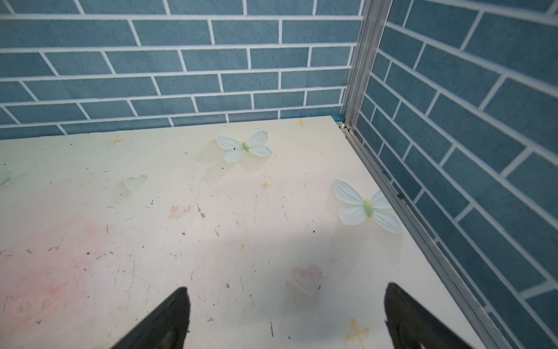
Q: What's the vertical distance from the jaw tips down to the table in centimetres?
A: 12.9 centimetres
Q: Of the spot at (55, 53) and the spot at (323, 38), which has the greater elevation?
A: the spot at (323, 38)
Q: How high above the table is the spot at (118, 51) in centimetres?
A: 13.3 centimetres
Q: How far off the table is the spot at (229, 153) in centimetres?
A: 0.0 centimetres
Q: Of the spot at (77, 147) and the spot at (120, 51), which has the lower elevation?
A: the spot at (77, 147)
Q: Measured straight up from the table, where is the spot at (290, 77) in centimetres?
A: 8.6 centimetres
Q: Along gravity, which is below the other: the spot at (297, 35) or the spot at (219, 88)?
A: the spot at (219, 88)
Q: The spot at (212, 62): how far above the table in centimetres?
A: 11.6 centimetres
